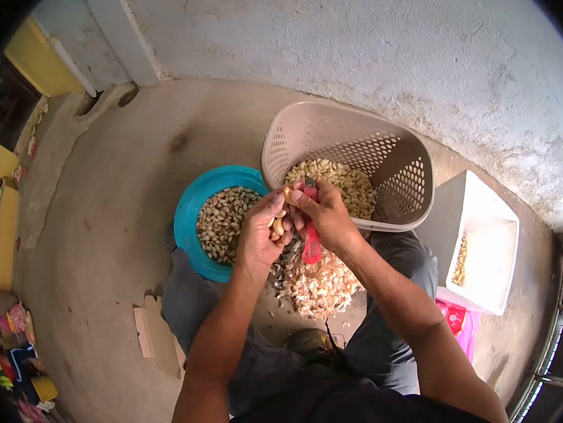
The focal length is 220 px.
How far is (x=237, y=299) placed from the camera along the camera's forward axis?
34.1 centimetres

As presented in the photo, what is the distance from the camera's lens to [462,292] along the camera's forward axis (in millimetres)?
415

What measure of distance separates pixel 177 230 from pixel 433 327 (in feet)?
2.646

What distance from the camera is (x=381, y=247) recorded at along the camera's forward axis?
571 millimetres

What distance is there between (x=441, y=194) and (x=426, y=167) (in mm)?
257

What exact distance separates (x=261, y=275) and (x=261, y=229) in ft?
0.274

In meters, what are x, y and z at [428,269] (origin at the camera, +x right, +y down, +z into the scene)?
(0.293, 0.112, 0.346)

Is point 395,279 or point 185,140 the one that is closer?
point 395,279

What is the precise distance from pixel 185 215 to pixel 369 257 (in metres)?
0.660

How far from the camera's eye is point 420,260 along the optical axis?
359mm

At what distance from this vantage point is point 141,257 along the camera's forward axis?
2.991 feet

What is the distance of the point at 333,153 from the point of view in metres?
0.767

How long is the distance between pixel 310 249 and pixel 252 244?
0.347 feet

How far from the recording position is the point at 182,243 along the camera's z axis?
0.726 m

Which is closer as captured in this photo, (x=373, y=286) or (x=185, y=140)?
(x=373, y=286)

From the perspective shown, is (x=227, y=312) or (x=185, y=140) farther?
(x=185, y=140)

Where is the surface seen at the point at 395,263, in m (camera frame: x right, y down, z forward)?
(0.234, 0.105, 0.389)

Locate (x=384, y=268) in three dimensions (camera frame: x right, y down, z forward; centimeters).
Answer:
(16.6, 9.0, 31.2)

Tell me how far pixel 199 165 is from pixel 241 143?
225 millimetres

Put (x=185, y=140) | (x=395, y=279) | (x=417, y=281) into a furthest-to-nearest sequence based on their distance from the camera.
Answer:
1. (x=185, y=140)
2. (x=417, y=281)
3. (x=395, y=279)

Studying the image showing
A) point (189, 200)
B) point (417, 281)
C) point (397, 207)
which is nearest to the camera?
point (417, 281)

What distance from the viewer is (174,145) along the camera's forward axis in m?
1.021

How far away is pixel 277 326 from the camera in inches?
31.13
